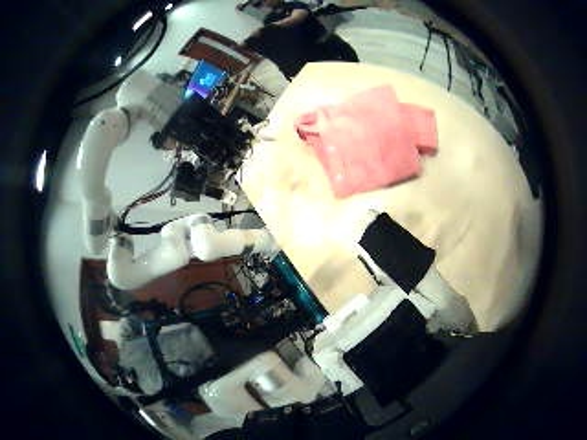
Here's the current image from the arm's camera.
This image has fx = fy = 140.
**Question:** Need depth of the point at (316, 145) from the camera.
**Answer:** 0.391 m, roughly.

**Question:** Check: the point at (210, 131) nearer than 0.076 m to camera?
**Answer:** No

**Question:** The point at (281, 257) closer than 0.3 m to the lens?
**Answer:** No

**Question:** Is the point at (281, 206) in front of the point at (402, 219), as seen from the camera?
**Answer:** No

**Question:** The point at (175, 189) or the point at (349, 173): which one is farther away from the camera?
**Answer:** Farther: the point at (349, 173)

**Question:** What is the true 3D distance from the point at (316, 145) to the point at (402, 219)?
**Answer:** Around 0.312 m.

